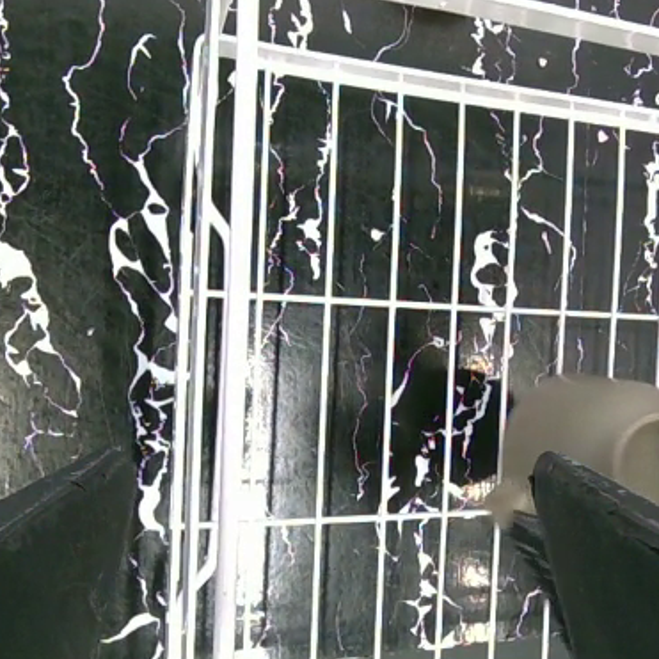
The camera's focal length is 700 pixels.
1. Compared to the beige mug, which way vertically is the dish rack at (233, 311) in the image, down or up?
up
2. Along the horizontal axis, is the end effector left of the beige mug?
yes
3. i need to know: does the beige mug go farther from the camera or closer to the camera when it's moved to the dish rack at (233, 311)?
closer
